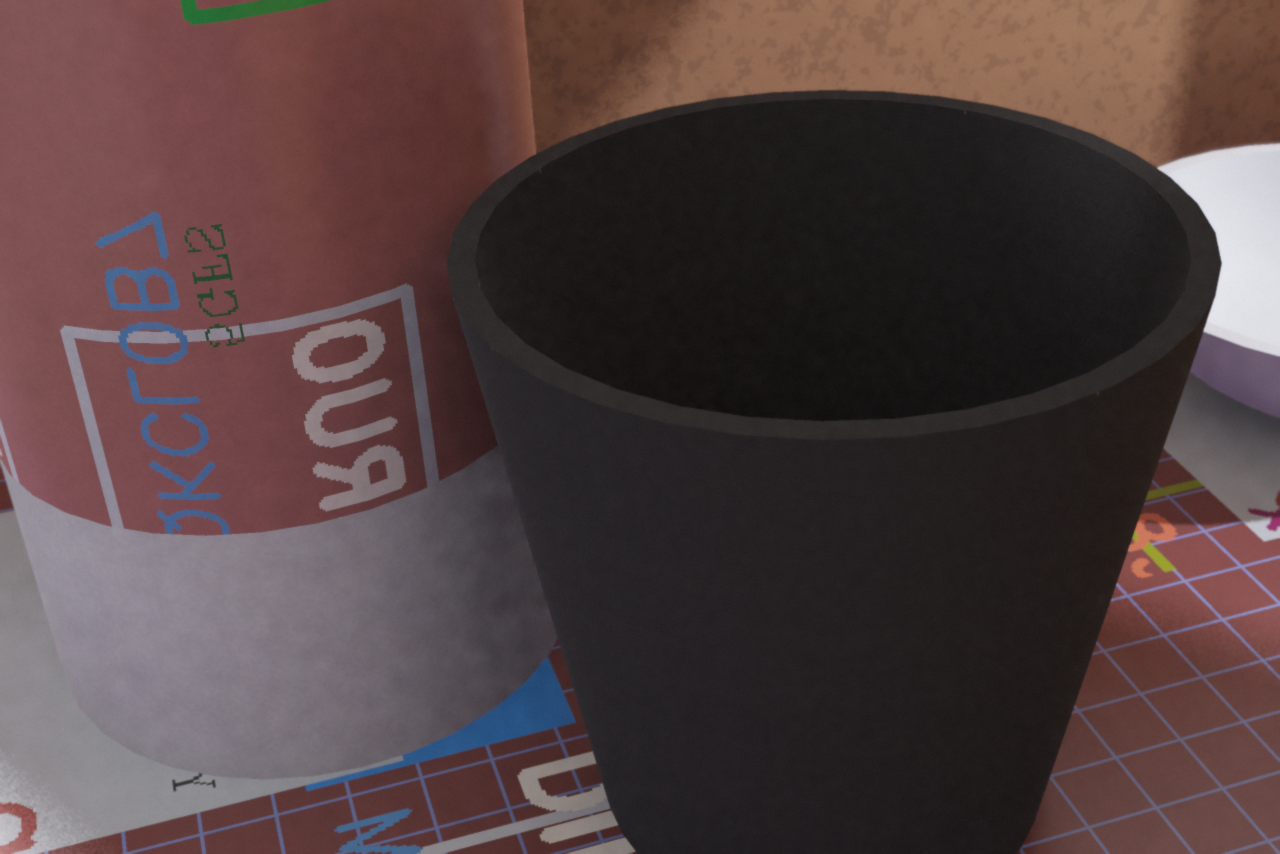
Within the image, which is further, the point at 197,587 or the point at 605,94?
the point at 605,94

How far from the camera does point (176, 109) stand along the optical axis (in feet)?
0.577

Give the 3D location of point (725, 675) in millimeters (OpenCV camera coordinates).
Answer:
(9, 25, 174)

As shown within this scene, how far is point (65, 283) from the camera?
0.189m

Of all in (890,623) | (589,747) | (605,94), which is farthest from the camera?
(605,94)

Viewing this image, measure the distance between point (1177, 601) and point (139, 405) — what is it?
0.148 m

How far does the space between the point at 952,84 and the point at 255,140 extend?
0.174m

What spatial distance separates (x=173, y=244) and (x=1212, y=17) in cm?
22.6

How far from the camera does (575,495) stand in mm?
168

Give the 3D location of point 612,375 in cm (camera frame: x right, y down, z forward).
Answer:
(-0.3, -0.7, 21.7)

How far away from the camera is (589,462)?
0.534ft

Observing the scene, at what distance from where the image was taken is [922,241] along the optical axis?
218 millimetres

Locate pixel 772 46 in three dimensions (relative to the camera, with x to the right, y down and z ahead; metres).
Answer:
(0.023, -0.067, 0.303)

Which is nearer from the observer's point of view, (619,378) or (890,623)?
(890,623)

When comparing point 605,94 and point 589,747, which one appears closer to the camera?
point 589,747

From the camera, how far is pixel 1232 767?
0.721 feet

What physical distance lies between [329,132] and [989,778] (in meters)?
0.100

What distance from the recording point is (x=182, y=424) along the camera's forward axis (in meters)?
0.196

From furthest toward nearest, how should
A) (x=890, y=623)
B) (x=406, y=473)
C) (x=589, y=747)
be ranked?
1. (x=589, y=747)
2. (x=406, y=473)
3. (x=890, y=623)

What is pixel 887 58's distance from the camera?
312 mm

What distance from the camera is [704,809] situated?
0.191 metres
